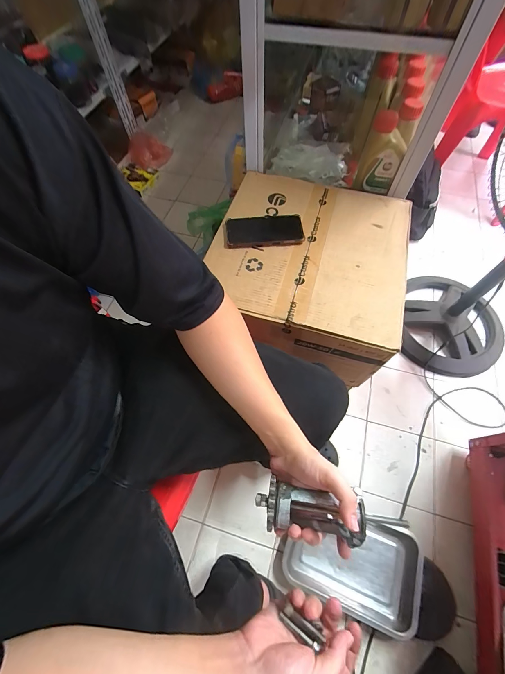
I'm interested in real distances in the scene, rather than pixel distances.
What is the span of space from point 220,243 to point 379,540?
860mm

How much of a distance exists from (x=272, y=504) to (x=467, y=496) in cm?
79.9

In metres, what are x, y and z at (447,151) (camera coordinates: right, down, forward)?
(0.873, -0.829, 1.243)

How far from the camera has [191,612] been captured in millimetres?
339

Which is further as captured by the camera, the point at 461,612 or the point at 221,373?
the point at 461,612

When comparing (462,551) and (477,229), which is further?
(477,229)

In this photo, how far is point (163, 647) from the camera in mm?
261

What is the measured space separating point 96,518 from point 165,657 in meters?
0.14

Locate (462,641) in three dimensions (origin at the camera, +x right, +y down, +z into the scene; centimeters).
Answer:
(49.2, 71.3, 65.2)

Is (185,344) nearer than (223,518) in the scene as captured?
Yes

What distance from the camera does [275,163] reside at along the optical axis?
0.80 m

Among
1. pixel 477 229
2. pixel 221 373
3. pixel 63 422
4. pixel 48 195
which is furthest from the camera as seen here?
pixel 477 229

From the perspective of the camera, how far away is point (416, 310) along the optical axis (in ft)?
3.32

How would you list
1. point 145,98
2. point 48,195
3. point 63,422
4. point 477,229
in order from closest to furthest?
point 48,195
point 63,422
point 477,229
point 145,98

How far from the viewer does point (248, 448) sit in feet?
1.21

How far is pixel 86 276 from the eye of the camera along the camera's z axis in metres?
0.24

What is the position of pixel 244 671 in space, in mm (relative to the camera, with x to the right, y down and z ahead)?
(-7, 301, 250)

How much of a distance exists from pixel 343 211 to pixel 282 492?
0.59 m

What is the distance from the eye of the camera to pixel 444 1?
423 mm

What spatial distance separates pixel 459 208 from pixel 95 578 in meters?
1.84

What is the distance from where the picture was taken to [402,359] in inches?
38.84

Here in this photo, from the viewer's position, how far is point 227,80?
181.7 cm

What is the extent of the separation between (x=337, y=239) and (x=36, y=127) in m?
0.54
